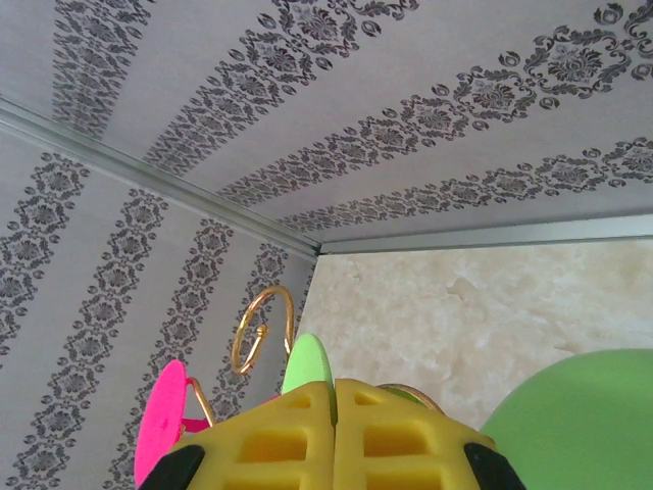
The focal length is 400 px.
foreground pick, the point at (147,17) vs the point at (450,313) - The point at (147,17)
the point at (195,281) depth value - 76 cm
the point at (610,25) camera depth - 23 cm
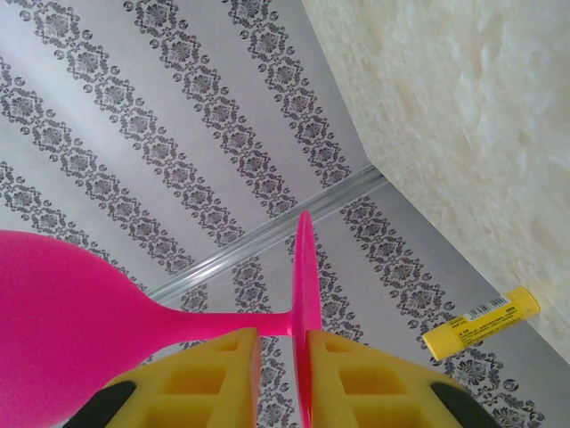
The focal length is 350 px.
foreground pick, the point at (465,356) vs the point at (23,37) - The point at (465,356)
the point at (556,312) depth value - 29 cm
the point at (140,22) camera depth - 54 cm
